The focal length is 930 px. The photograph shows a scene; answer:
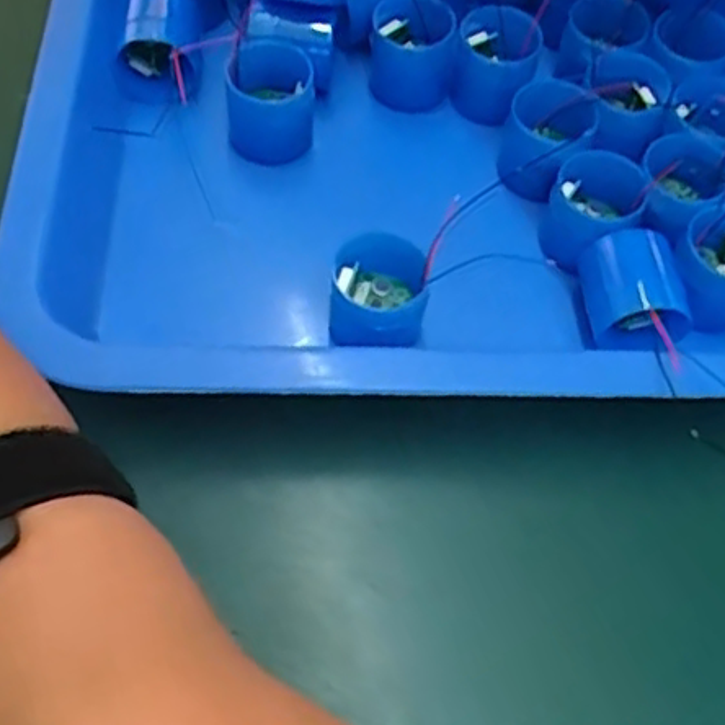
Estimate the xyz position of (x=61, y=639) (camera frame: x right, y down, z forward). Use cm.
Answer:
(-5.9, 5.4, 18.6)

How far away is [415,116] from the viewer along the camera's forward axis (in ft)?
1.128

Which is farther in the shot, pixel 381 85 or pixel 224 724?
pixel 381 85

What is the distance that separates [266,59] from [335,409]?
0.137 meters

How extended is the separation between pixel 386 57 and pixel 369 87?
12mm

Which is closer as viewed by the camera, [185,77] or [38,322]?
[38,322]

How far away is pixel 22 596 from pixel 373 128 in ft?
0.728

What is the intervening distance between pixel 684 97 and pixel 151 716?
0.260 metres

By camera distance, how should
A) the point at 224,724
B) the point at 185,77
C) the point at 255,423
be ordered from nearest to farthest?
1. the point at 224,724
2. the point at 255,423
3. the point at 185,77

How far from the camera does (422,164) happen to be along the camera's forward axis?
345mm

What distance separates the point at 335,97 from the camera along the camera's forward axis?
34.7 cm

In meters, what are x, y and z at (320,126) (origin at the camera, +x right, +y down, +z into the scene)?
(-0.015, -0.086, 0.339)

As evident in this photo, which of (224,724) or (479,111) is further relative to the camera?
(479,111)

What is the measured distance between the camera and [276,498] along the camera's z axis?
25.9 cm

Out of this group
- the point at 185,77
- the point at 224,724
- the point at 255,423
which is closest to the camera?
the point at 224,724

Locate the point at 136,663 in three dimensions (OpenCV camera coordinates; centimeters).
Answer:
(-4.4, 5.9, 18.5)

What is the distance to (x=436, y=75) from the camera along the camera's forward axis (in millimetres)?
338

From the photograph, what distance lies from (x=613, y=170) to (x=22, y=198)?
18.6 cm

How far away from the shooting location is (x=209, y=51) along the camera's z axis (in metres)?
0.326

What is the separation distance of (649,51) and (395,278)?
0.131 metres

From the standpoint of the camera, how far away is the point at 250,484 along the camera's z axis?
257 mm

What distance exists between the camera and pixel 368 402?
25.3 centimetres

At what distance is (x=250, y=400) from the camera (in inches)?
9.89
